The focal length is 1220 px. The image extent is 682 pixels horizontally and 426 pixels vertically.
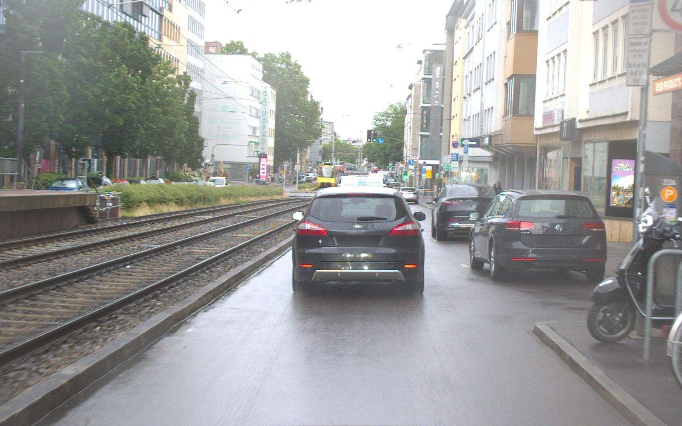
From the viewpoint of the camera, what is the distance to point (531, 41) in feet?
149

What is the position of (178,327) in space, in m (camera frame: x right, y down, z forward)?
(-1.64, 1.20, 12.41)

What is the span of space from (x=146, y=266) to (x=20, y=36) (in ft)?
128

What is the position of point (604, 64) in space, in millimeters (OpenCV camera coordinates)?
(7562, -4062, 34587)

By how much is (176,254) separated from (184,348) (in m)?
14.0

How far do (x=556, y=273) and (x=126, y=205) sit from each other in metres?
25.1

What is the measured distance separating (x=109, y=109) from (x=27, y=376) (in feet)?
196

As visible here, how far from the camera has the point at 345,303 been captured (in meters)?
15.6

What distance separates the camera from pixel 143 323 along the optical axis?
12629 mm

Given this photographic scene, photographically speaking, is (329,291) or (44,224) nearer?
(329,291)

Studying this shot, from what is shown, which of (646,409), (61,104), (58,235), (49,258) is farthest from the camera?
(61,104)

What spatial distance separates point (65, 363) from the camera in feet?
32.7

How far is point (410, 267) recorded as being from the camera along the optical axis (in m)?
15.5

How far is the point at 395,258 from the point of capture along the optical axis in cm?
1548

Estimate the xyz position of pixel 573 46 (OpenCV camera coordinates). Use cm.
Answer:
(775, -533, 4026)

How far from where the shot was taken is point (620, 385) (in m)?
8.92

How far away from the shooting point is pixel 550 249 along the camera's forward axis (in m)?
18.6

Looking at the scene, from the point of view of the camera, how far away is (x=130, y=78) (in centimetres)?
6808

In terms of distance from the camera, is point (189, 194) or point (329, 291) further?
point (189, 194)

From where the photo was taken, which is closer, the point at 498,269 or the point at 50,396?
the point at 50,396

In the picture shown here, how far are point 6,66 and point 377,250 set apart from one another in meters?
46.4

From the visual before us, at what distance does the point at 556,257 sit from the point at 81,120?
50865 millimetres

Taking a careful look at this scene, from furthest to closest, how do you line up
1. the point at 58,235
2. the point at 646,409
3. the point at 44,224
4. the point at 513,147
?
the point at 513,147, the point at 44,224, the point at 58,235, the point at 646,409
